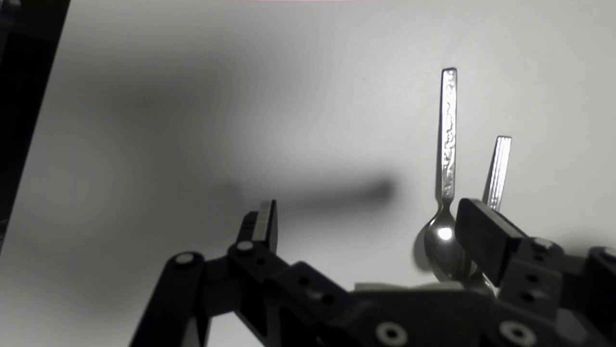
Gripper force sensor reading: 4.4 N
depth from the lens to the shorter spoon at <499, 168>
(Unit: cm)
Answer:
The shorter spoon at <499, 168> sits about 20.3cm away.
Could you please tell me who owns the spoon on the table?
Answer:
I'm sorry, but I can't tell who owns the spoon from this photo.
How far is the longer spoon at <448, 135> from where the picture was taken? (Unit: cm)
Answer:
Its depth is about 19.7cm.
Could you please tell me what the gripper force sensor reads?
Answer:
It reads 4.4 N.
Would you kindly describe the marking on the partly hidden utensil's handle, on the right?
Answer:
Lengthwise ridges or lines.
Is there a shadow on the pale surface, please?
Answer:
Yes, there is a dark, blurry shadow on the surface.
